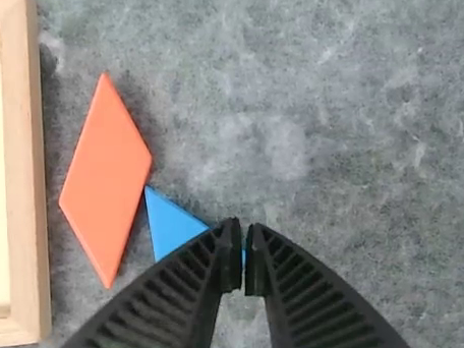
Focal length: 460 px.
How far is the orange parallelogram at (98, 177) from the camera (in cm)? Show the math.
True size ≈ 2.6 cm
Edges: (68, 168), (141, 192)
Size in the image = √((141 − 68)² + (192 − 168)²) = 77 px
Depth = focal length × true size / size in the image = 460 × 2.6 / 77 = 15.5 cm
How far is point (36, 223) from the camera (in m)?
0.158
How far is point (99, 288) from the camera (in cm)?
16.6
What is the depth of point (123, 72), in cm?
17.0
